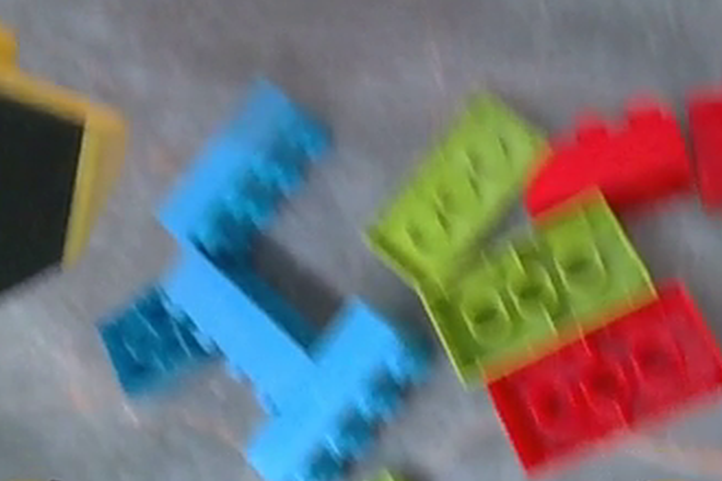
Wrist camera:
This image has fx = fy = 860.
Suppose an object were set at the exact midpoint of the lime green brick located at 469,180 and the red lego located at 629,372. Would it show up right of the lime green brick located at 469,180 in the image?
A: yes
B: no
A
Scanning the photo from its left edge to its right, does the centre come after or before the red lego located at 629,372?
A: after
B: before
B
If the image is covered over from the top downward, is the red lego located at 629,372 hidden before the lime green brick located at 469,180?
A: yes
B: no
B
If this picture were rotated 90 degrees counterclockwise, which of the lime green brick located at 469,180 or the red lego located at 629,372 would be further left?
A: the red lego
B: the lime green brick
B
